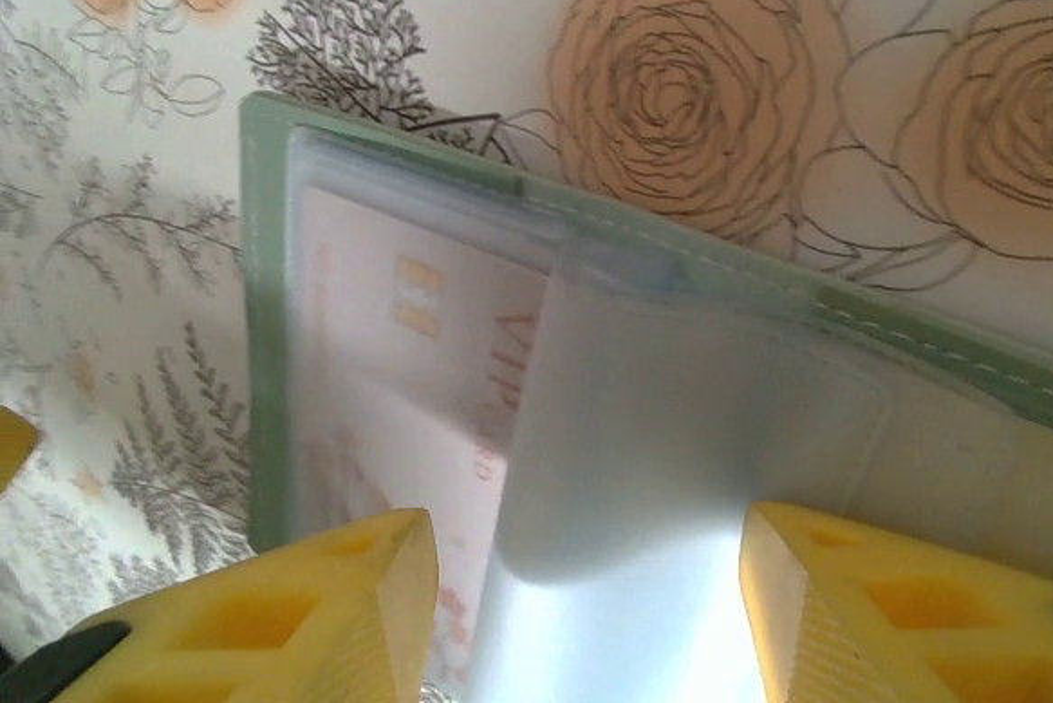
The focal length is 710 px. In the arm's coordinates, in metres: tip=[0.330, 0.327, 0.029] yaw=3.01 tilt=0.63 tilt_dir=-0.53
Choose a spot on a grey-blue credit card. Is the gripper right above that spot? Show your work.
Grey-blue credit card: at (689, 468)
Where the gripper would land: (611, 520)
Error right in the picture ≈ 0.011 m
Error up in the picture ≈ 0.010 m
Picture right, in the arm's axes = (cos(yaw), sin(yaw)) = (cos(3.01), sin(3.01)) = (-0.991, 0.131)
Picture up, in the arm's axes = (-sin(yaw), cos(yaw)) = (-0.131, -0.991)
Move = error right × picture right + error up × picture up = 0.011 × (-0.991, 0.131) + 0.010 × (-0.131, -0.991) = (-0.012, -0.008) m
Goal = tip + move = (0.330, 0.327) + (-0.012, -0.008) = (0.318, 0.319) m
Distance to move = √((-0.012)² + (-0.008)²) = 0.014 m
Lined up (within 0.02 m)? 0.014 < 0.02, so yes
